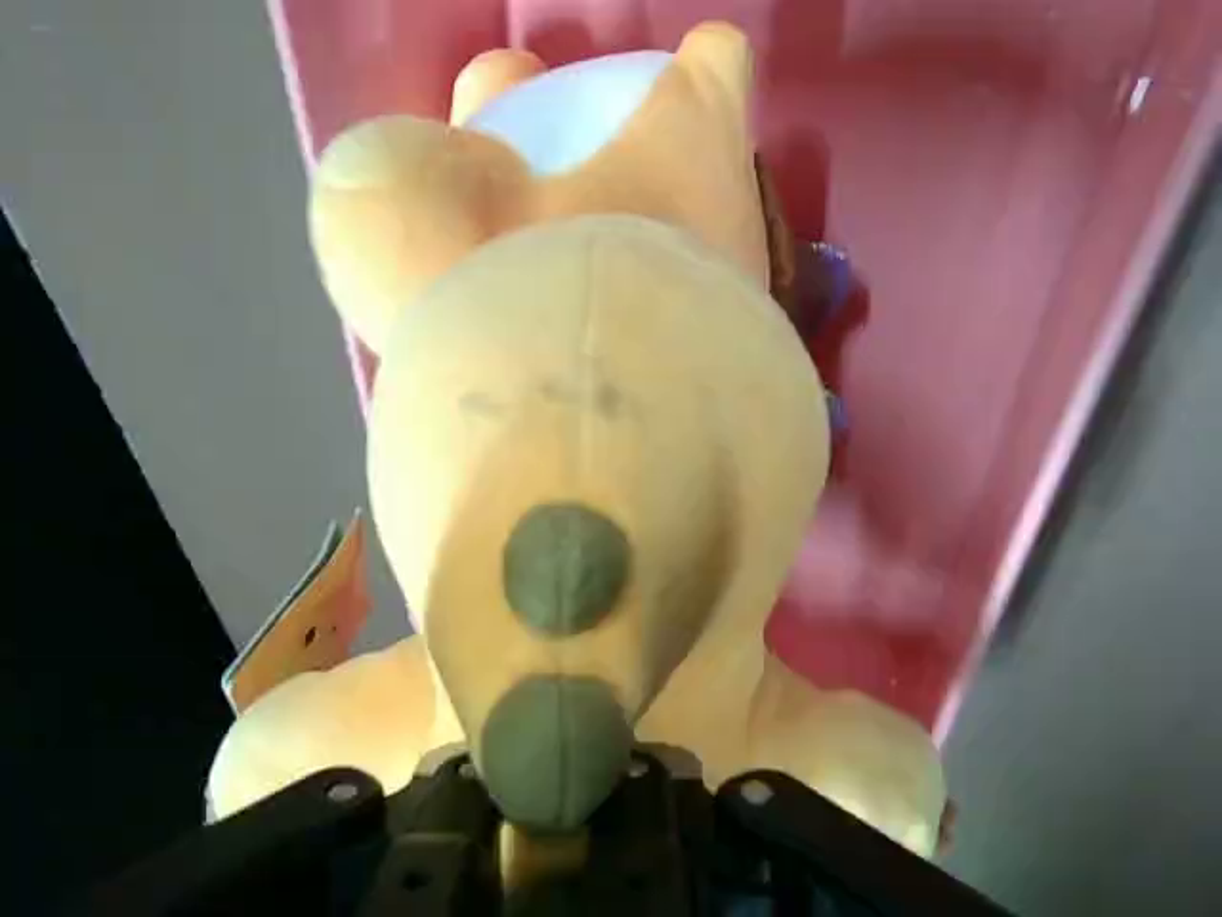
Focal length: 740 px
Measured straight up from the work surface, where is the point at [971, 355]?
Relative to the work surface, the height of the point at [971, 355] is 0.0 centimetres.
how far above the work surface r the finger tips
The tool tip's height over the work surface is 19.9 centimetres.
